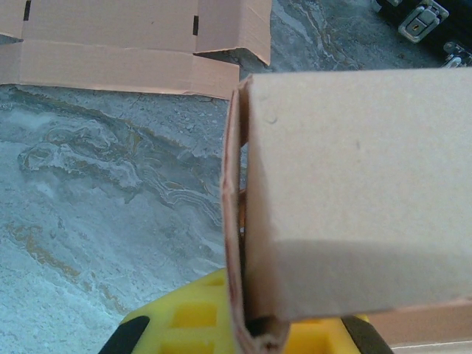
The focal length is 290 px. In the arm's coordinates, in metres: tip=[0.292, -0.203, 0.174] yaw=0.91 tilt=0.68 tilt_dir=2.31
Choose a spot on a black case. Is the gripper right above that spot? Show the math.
Black case: at (436, 23)
Going straight down, the gripper lands at: (218, 258)
Offset right in the picture: about 0.193 m
Offset up in the picture: about 0.206 m
Picture right, in the arm's axes = (cos(yaw), sin(yaw)) = (cos(0.91), sin(0.91)) = (0.614, 0.790)
Picture up, in the arm's axes = (-sin(yaw), cos(yaw)) = (-0.790, 0.614)
Move = offset right * picture right + offset up * picture up = 0.193 * (0.614, 0.790) + 0.206 * (-0.790, 0.614) = (-0.044, 0.279) m
Goal = tip + move = (0.292, -0.203) + (-0.044, 0.279) = (0.248, 0.076) m
Length of the move = sqrt((-0.044)^2 + 0.279^2) = 0.282 m
Lined up (within 0.02 m)? 0.282 >= 0.02, so no
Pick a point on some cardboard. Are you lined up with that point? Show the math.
Cardboard: at (358, 220)
Going straight down, the gripper lands at: (218, 258)
Offset right in the picture: about 0.012 m
Offset up in the picture: about 0.017 m
Picture right, in the arm's axes = (cos(yaw), sin(yaw)) = (cos(0.91), sin(0.91)) = (0.614, 0.790)
Picture up, in the arm's axes = (-sin(yaw), cos(yaw)) = (-0.790, 0.614)
Move = offset right * picture right + offset up * picture up = 0.012 * (0.614, 0.790) + 0.017 * (-0.790, 0.614) = (-0.006, 0.020) m
Goal = tip + move = (0.292, -0.203) + (-0.006, 0.020) = (0.286, -0.183) m
Length of the move = sqrt((-0.006)^2 + 0.020^2) = 0.021 m
Lined up (within 0.02 m)? 0.021 >= 0.02, so no
